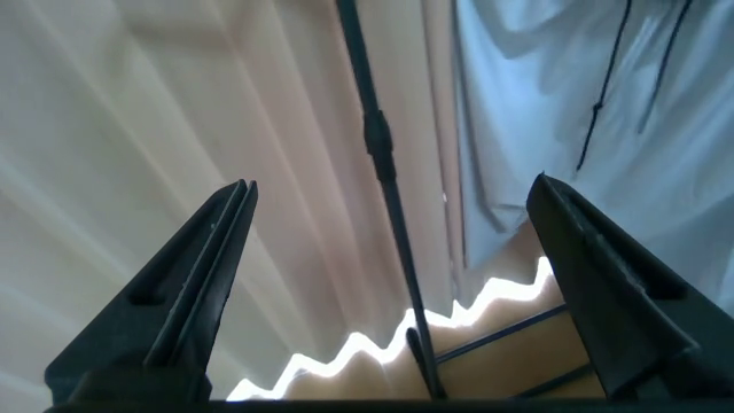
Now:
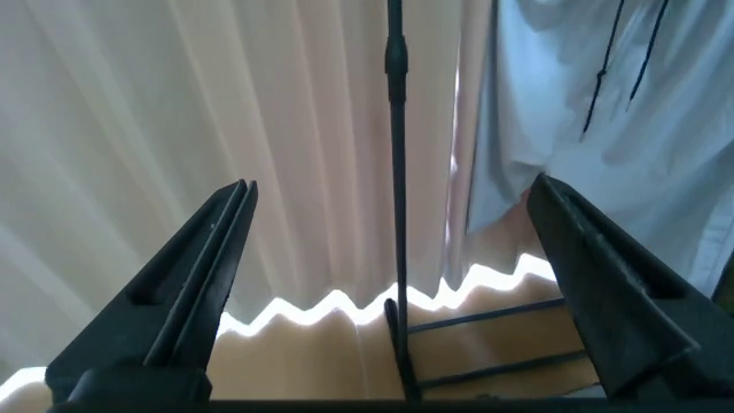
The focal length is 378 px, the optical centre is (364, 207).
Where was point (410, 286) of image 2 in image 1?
[428, 312]
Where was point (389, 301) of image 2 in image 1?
[410, 330]
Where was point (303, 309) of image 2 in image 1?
[324, 362]
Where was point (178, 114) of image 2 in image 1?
[145, 215]
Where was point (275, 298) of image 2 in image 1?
[294, 355]
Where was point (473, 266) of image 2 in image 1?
[489, 280]
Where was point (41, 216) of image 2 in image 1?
[22, 347]
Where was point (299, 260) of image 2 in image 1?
[310, 321]
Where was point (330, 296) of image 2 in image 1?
[350, 341]
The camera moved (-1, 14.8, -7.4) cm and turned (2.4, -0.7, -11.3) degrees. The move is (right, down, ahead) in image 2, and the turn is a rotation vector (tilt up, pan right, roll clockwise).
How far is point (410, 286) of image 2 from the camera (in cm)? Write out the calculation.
Same point in image 1: (428, 312)
Lens distortion: small
Corrected for the turn = (428, 312) rotated by (-2.4, 0.7, 11.3) degrees = (410, 341)
Disparity in y = 341 - 286 = 55 px
Pixels from centre = 341 - 207 = 134 px
Depth = (focal length * move down - pixels from centre * move ahead) / disparity = (378 * 14.8 - 134 * (-7.4)) / 55 = (5594.4 - (-991.6)) / 55 = 6586 / 55 = 119.7 cm
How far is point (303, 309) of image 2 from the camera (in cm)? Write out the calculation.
Same point in image 1: (324, 362)
Lens distortion: small
Corrected for the turn = (324, 362) rotated by (-2.4, 0.7, 11.3) degrees = (296, 370)
Disparity in y = 370 - 309 = 61 px
Pixels from centre = 370 - 207 = 163 px
Depth = (focal length * move down - pixels from centre * move ahead) / disparity = (378 * 14.8 - 163 * (-7.4)) / 61 = (5594.4 - (-1206.2)) / 61 = 6800.6 / 61 = 111.5 cm
